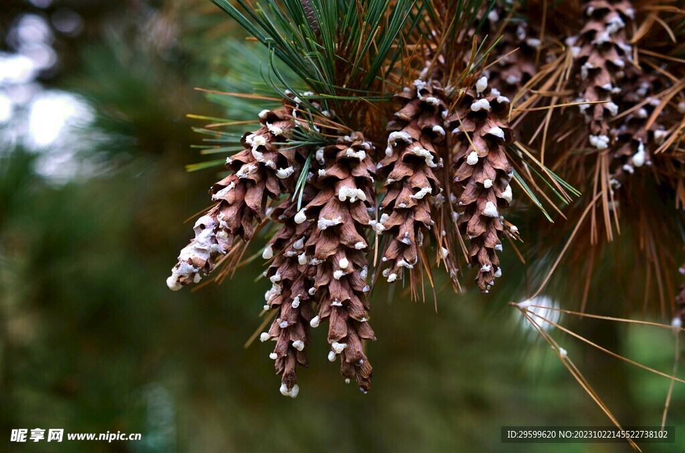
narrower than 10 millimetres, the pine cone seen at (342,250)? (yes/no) No
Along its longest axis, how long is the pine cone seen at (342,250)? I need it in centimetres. 13.5 centimetres
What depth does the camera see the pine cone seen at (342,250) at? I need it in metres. 0.322 metres
